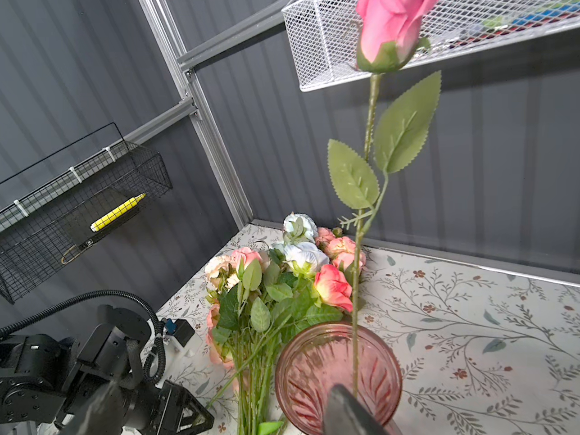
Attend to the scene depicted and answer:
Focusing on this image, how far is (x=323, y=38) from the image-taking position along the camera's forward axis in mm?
430

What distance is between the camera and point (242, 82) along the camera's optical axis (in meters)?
0.70

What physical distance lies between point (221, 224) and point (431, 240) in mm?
555

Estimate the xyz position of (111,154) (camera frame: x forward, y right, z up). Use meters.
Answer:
(0.633, -0.411, 0.138)

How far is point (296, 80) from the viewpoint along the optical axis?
62.7cm

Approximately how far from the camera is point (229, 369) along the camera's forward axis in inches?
21.07

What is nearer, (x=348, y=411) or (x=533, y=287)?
(x=348, y=411)

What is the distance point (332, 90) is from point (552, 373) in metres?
0.48

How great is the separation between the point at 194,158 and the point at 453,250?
64.0cm

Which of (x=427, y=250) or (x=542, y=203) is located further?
(x=427, y=250)

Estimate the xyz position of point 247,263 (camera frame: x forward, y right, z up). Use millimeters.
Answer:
(568, -84, -81)

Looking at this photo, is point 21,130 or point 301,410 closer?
point 301,410

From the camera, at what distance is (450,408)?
0.42m

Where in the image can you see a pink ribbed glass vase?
[337,376]

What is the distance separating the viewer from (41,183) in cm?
54.5

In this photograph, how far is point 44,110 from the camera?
54.2 centimetres

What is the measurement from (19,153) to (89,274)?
0.950 feet

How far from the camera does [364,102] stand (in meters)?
0.58
